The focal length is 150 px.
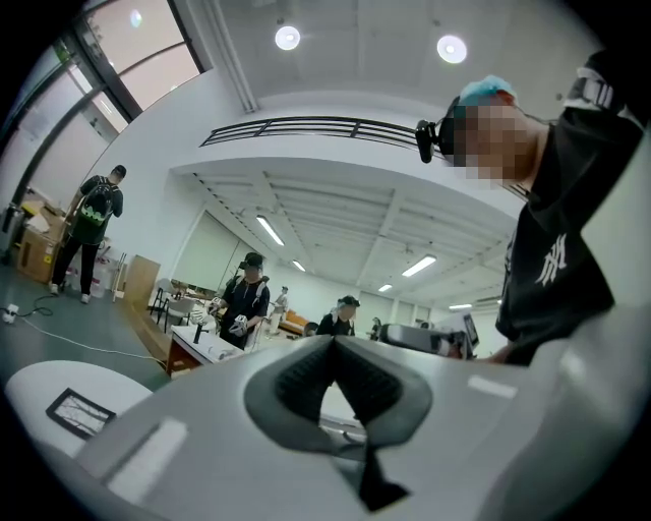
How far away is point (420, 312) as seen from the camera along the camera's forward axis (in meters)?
5.585

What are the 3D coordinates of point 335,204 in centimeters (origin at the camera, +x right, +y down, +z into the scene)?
(8.8, -82.0, 229.6)

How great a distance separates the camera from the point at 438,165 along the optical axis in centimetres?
122.3

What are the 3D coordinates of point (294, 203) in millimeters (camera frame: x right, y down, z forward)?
(-613, -947, 2567)

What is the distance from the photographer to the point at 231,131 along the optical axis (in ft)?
7.291

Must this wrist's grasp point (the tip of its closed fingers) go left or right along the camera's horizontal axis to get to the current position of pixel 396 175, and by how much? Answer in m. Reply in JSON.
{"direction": "right", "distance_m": 0.608}

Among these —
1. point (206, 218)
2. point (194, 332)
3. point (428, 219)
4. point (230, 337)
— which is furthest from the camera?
point (206, 218)

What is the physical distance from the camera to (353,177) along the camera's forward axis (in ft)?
4.779

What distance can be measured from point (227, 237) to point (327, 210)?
3372 millimetres

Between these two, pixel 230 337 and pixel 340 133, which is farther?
pixel 340 133

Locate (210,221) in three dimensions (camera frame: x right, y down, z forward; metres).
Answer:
(-3.046, -0.911, 3.288)

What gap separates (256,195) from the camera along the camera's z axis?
2630 mm

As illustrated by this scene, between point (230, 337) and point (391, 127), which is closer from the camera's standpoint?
point (230, 337)

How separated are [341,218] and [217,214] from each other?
322.2 centimetres

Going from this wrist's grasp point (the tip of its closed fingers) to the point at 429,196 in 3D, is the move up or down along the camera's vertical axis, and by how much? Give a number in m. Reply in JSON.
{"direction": "up", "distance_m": 0.669}

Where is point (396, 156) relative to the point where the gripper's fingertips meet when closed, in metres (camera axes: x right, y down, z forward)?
(0.653, -1.055, 1.183)

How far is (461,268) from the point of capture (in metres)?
2.760

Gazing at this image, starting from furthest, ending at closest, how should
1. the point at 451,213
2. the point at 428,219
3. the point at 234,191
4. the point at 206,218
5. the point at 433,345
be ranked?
the point at 206,218
the point at 234,191
the point at 428,219
the point at 451,213
the point at 433,345

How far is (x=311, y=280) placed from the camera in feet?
19.192

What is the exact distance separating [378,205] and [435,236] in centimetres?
114.6

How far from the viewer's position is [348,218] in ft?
8.343

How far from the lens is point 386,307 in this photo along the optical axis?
18.632 ft

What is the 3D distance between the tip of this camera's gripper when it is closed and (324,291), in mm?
5743

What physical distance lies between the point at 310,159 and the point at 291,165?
0.868ft

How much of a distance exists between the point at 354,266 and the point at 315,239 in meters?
1.665

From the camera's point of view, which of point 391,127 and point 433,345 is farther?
point 391,127

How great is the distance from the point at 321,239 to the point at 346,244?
0.607 metres
